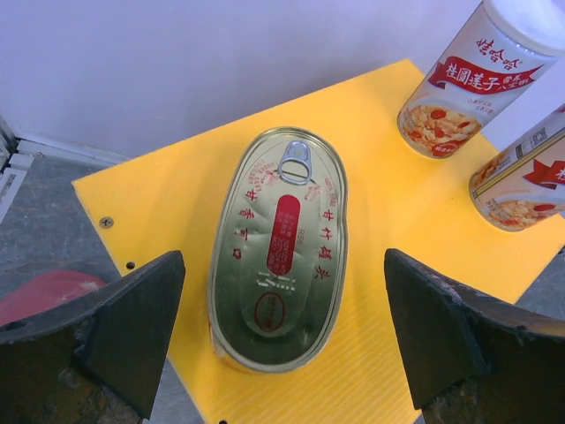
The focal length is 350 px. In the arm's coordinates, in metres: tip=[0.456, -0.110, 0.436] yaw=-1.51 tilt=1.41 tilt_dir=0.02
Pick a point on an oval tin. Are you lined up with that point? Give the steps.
Oval tin: at (277, 269)
Where the gripper would land if it went straight down: (265, 281)
Error right in the picture ≈ 0.005 m
Error up in the picture ≈ 0.007 m
Picture right, in the arm's axes = (cos(yaw), sin(yaw)) = (cos(-1.51), sin(-1.51)) = (0.061, -0.998)
Picture up, in the arm's axes = (-sin(yaw), cos(yaw)) = (0.998, 0.061)
Move = error right · picture right + error up · picture up = 0.005 · (0.061, -0.998) + 0.007 · (0.998, 0.061) = (0.007, -0.005) m
New position = tip + move = (0.456, -0.110) + (0.007, -0.005) = (0.463, -0.115) m
Length of the move = √(0.007² + (-0.005)²) = 0.009 m
Lined up (within 0.02 m)? 0.009 < 0.02, so yes
